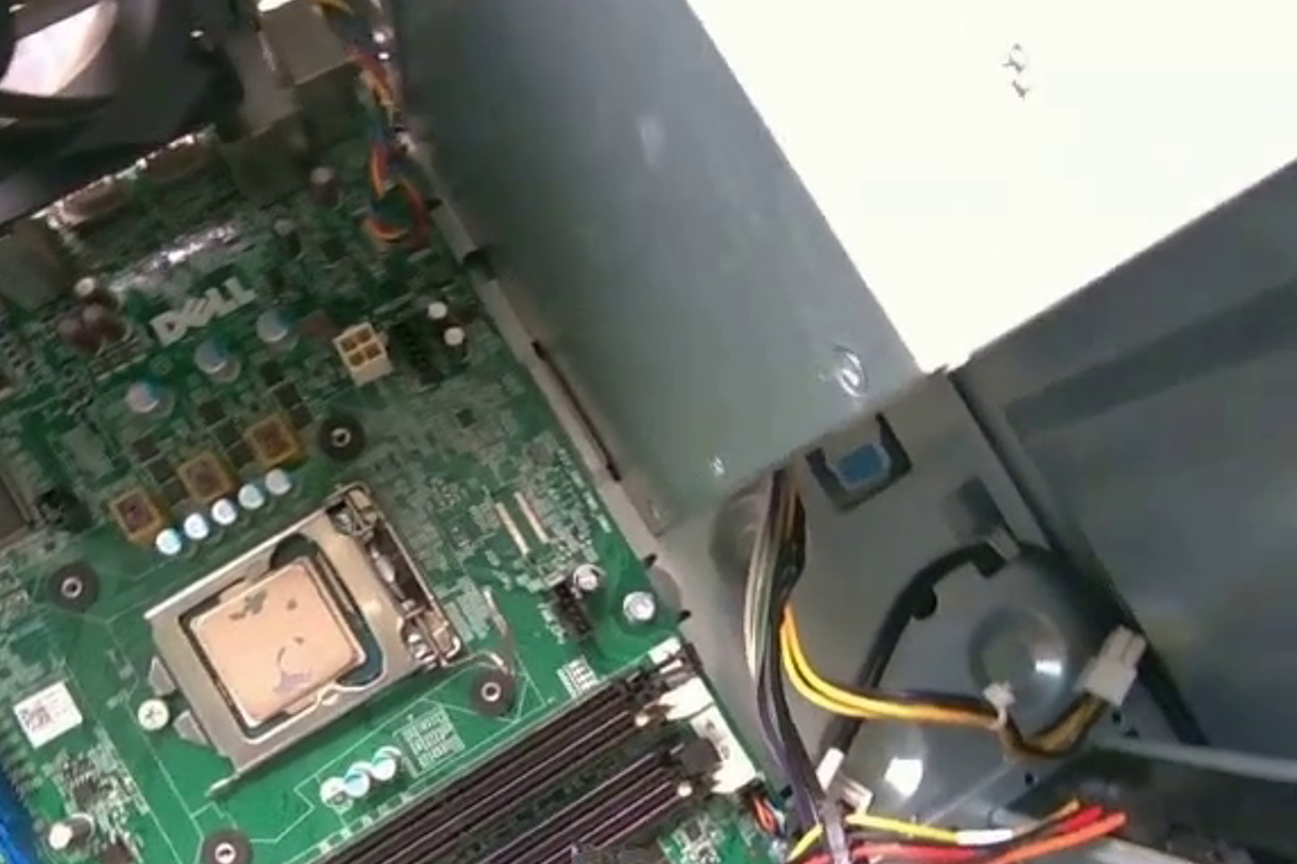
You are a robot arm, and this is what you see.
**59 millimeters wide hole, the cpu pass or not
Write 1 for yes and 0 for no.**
1

